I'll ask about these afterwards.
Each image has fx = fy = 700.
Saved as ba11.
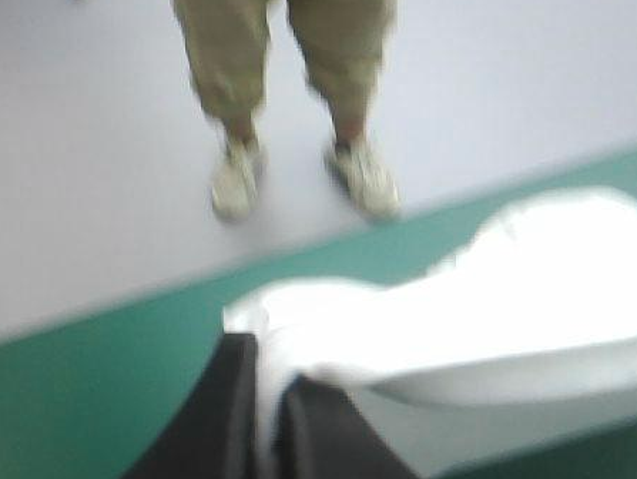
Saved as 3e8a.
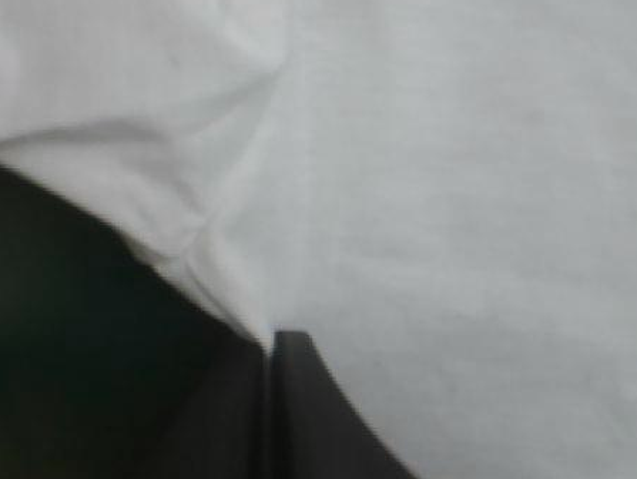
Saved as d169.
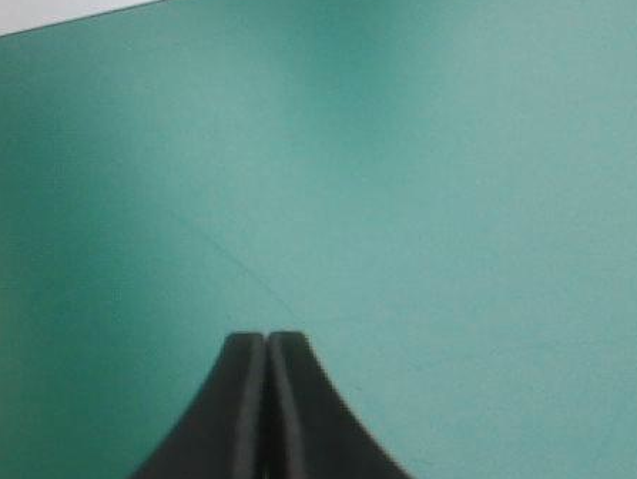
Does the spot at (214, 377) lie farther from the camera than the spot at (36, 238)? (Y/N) N
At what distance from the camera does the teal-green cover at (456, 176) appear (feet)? Approx. 1.8 ft
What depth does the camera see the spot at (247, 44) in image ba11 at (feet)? Approx. 3.9 ft
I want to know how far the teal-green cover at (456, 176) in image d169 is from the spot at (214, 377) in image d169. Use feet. Approx. 1.5 ft
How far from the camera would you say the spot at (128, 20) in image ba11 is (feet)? Approx. 7.4 ft
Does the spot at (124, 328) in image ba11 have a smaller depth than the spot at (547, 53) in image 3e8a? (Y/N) N
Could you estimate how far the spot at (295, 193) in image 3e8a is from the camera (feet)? Approx. 0.4 ft
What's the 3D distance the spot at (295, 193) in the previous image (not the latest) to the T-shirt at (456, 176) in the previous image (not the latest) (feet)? Approx. 0.1 ft
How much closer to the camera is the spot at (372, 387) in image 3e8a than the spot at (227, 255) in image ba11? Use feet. 4.9 ft
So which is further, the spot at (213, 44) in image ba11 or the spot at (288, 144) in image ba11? The spot at (288, 144) in image ba11
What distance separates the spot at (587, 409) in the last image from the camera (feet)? Approx. 1.6 ft
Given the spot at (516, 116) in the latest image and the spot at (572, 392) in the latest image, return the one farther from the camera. The spot at (516, 116) in the latest image
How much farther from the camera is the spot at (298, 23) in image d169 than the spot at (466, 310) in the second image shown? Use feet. 1.5 ft
